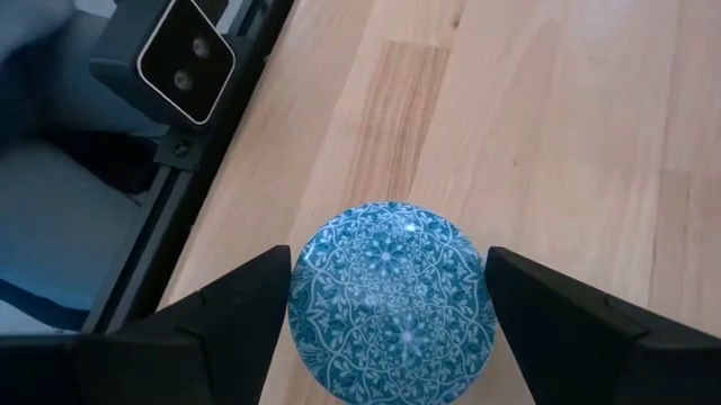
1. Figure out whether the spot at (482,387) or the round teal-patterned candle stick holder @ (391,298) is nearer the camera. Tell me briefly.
The round teal-patterned candle stick holder @ (391,298) is nearer.
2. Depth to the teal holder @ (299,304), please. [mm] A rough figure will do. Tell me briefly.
101 millimetres or so.
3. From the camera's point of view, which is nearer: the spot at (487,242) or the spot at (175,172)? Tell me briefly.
That's the spot at (487,242).
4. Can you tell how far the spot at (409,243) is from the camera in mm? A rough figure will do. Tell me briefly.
106 millimetres.
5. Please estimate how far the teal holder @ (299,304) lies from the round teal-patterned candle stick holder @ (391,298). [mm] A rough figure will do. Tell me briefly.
Roughly 26 millimetres in a straight line.
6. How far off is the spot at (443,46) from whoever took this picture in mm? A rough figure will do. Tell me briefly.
Looks like 178 millimetres.
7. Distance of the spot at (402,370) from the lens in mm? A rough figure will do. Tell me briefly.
97 millimetres.
